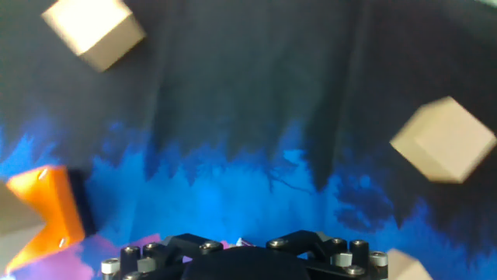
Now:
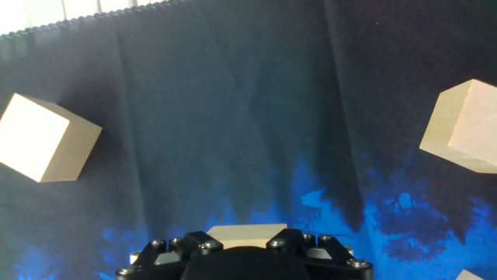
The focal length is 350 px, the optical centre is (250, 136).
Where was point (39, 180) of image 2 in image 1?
[79, 54]
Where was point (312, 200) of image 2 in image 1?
[292, 156]
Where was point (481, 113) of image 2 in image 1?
[446, 124]
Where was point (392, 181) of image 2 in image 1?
[360, 162]
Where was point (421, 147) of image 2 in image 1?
[391, 142]
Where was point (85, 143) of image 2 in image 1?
[124, 42]
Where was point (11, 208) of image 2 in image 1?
[37, 75]
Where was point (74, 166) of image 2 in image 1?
[109, 58]
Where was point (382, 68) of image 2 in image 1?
[384, 72]
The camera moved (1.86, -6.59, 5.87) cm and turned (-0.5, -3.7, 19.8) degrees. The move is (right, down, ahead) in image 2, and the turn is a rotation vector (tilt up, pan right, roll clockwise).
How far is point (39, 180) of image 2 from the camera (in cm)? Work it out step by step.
Match in image 1: (79, 54)
Lens distortion: small
Without the rotation = (79, 54) rotated by (0.5, 3.7, -19.8) degrees = (88, 111)
Disparity in y = 111 - 180 = -69 px
Pixels from centre = 111 - 136 = -25 px
Depth = (focal length * move down - pixels from centre * move ahead) / disparity = (350 * (-6.59) - (-25) * 5.87) / (-69) = (-2306.5 - (-146.75)) / (-69) = -2159.75 / (-69) = 31.3 cm
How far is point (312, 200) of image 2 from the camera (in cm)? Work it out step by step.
Match in image 1: (292, 156)
Lens distortion: small
Without the rotation = (292, 156) rotated by (0.5, 3.7, -19.8) degrees = (319, 134)
Disparity in y = 134 - 200 = -66 px
Pixels from centre = 134 - 136 = -2 px
Depth = (focal length * move down - pixels from centre * move ahead) / disparity = (350 * (-6.59) - (-2) * 5.87) / (-66) = (-2306.5 - (-11.74)) / (-66) = -2294.76 / (-66) = 34.8 cm
